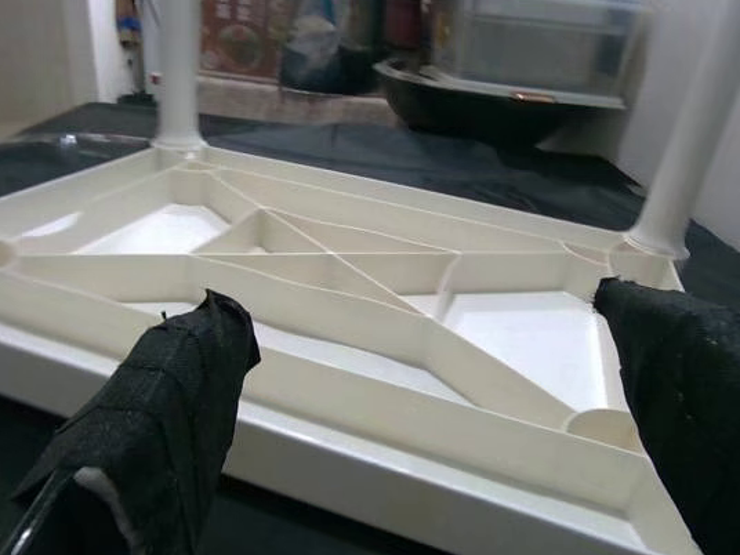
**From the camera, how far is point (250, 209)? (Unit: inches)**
18.1 in

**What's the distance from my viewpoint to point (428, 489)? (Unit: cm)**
20.9 cm

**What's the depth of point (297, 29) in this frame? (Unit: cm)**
106.9 cm

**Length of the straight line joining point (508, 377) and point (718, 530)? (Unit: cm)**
21.2 cm

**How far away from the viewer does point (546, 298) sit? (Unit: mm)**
425 mm

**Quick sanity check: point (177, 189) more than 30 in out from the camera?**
No

